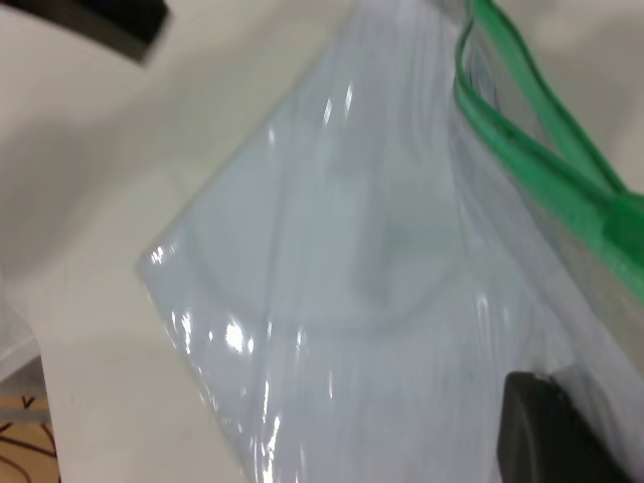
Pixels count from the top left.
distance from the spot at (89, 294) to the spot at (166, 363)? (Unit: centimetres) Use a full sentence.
distance from the spot at (89, 294) to the spot at (166, 363) is roughly 7.9 cm
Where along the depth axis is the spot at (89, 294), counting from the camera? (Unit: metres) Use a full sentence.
From the viewpoint of this photo, the spot at (89, 294) is 0.358 m away.
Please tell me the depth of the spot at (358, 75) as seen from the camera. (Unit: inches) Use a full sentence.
The spot at (358, 75) appears at a camera distance of 11.6 in.
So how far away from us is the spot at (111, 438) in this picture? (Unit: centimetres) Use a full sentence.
Relative to the camera, the spot at (111, 438) sits at a depth of 32.2 cm.
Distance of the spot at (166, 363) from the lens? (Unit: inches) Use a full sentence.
The z-distance from the camera to the spot at (166, 363) is 12.3 in.
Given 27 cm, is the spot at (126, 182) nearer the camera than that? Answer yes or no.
no
